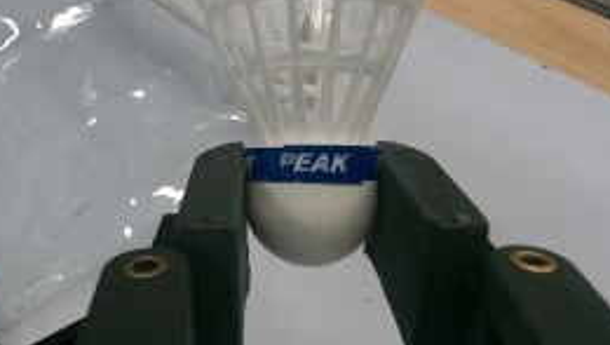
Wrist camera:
distance from camera to the point at x=446, y=22? [meters] Format: JSON
Answer: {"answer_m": 0.377}
distance from camera to the white plastic shuttlecock at x=310, y=57? [meters] Format: JSON
Answer: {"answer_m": 0.100}
distance from camera to the point at x=120, y=113? [meters] Format: JSON
Answer: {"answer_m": 0.334}
distance from camera to the point at x=102, y=73? [meters] Format: JSON
Answer: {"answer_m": 0.357}
distance from camera to the point at x=249, y=36? [meters] Format: JSON
Answer: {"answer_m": 0.102}
distance from camera to the point at x=590, y=88? [meters] Format: JSON
Answer: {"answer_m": 0.335}
Work out how far the point at x=446, y=268 is from the camera's viewpoint. [meters] Format: JSON
Answer: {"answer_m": 0.079}
